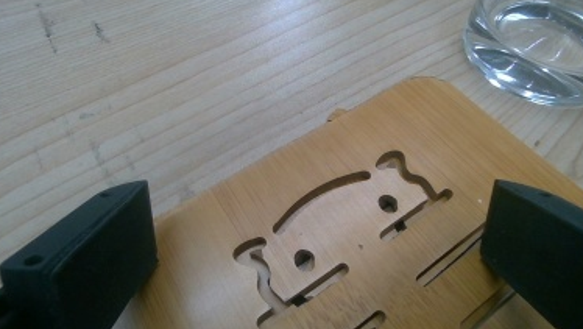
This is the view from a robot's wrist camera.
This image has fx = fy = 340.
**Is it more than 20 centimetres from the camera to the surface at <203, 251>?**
No.

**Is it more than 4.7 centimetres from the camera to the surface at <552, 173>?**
Yes.

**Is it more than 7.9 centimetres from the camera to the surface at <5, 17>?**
Yes.

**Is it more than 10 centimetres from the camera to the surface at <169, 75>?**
Yes.

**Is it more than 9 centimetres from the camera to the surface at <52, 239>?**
No.

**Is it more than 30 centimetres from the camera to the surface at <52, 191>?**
No.

